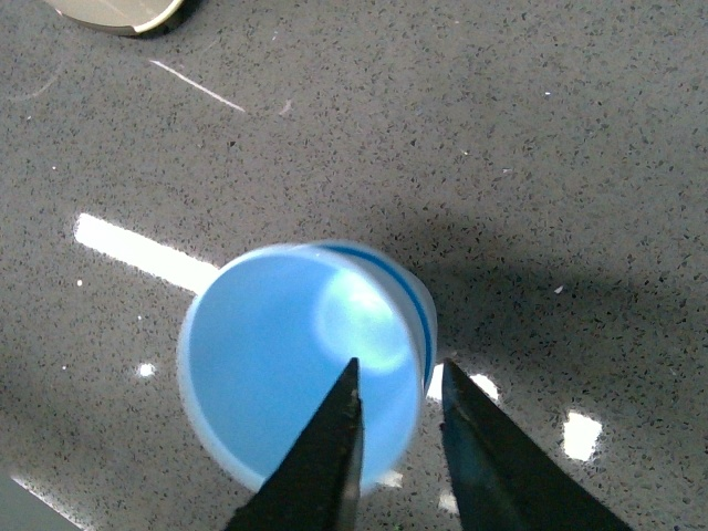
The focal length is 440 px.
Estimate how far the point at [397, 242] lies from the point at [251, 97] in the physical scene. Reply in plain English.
About 12.9 centimetres apart.

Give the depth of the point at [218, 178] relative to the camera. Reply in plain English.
Close to 27.3 centimetres.

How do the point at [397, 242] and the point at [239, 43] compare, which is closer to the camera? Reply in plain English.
The point at [397, 242].

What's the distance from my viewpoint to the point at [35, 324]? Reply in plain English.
Roughly 31.6 centimetres.

